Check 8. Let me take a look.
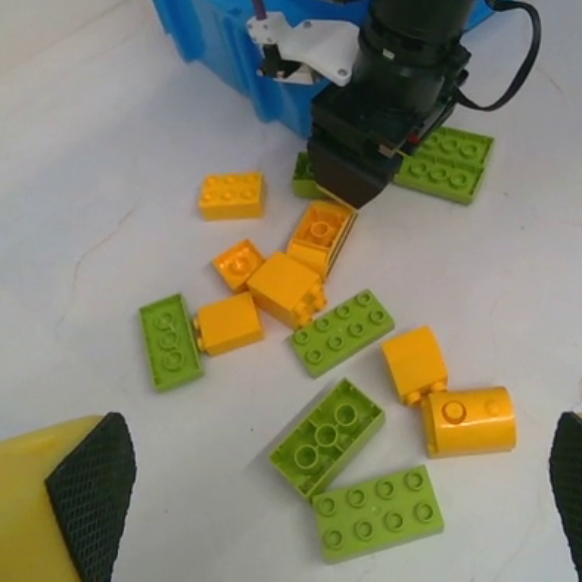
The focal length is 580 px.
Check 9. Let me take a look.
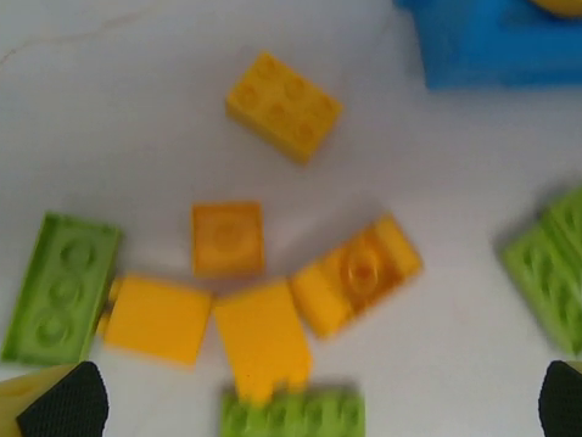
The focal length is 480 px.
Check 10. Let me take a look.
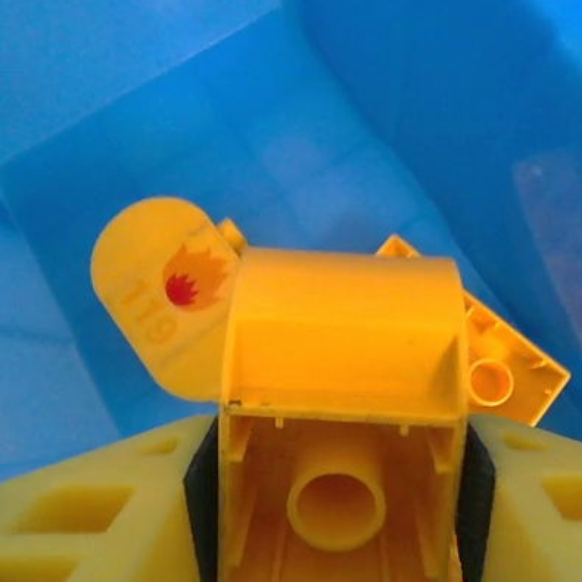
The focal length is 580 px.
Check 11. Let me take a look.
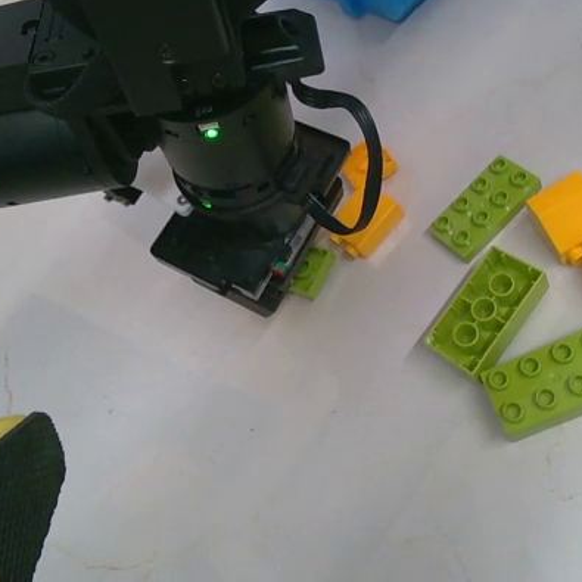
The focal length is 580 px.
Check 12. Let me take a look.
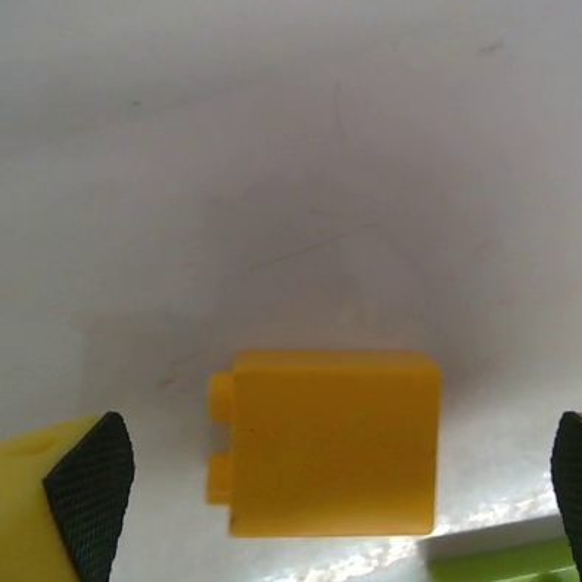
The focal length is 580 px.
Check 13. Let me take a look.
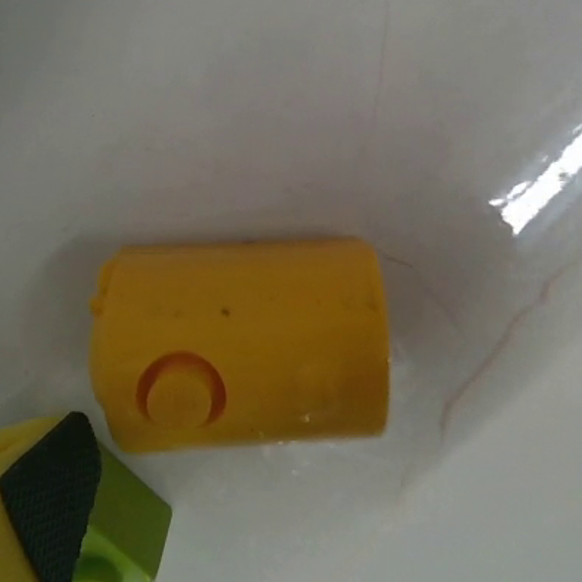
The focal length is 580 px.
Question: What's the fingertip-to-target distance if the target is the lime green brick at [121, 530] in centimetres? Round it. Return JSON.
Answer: {"value_cm": 5}

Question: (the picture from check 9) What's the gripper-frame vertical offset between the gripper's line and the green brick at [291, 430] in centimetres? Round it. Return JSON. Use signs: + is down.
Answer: {"down_cm": 10}

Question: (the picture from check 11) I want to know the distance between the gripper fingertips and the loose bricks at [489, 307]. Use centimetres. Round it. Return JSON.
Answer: {"value_cm": 22}

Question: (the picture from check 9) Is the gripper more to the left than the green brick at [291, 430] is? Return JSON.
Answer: {"value": false}

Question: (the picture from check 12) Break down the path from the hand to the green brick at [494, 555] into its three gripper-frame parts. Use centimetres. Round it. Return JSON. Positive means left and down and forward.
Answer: {"left_cm": -3, "down_cm": 4, "forward_cm": 1}

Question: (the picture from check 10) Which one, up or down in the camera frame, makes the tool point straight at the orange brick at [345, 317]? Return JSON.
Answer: {"value": "up"}

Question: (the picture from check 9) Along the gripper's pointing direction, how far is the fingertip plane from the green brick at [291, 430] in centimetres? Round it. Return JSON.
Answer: {"value_cm": 7}

